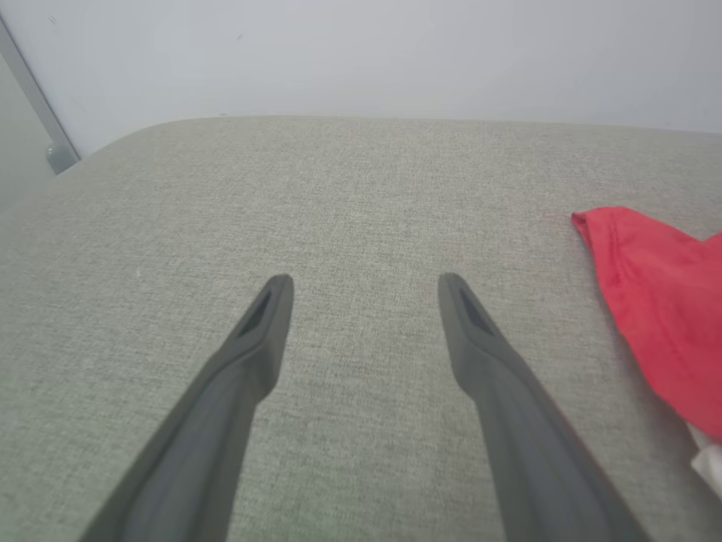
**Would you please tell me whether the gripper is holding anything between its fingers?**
No, there is nothing between the gripper's fingers.

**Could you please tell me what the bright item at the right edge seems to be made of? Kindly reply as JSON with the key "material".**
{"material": "fabric"}

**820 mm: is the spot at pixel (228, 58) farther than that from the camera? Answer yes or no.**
no

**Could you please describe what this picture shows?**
Two dark gripper fingers reach over a greyish, textured surface with a red cloth and something white at the right, and a pale wall behind.

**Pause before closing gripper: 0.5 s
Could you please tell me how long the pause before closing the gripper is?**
0.5 s

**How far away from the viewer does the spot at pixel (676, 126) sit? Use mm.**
around 451 mm

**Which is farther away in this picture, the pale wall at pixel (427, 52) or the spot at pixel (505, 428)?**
the pale wall at pixel (427, 52)

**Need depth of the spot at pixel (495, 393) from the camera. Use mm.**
around 71 mm

